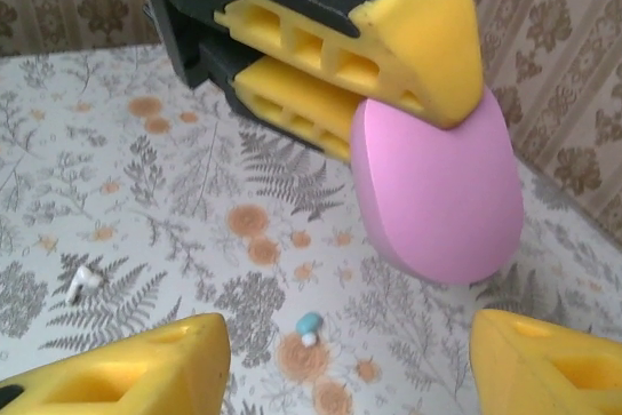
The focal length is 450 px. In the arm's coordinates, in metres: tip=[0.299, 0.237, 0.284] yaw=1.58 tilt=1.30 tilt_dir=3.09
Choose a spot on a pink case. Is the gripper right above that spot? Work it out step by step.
Pink case: at (439, 194)
Spot straight below the gripper: below the image
Offset right in the image ≈ 0.019 m
Offset up in the image ≈ 0.029 m
Image right, in the arm's axes = (cos(yaw), sin(yaw)) = (cos(1.58), sin(1.58)) = (-0.009, 1.000)
Image up, in the arm's axes = (-sin(yaw), cos(yaw)) = (-1.000, -0.009)
Move = offset right × image right + offset up × image up = 0.019 × (-0.009, 1.000) + 0.029 × (-1.000, -0.009) = (-0.029, 0.019) m
New position = tip + move = (0.299, 0.237) + (-0.029, 0.019) = (0.270, 0.256) m
Length of the move = √((-0.029)² + 0.019²) = 0.035 m
Lined up (within 0.02 m)? 0.035 ≥ 0.02, so no
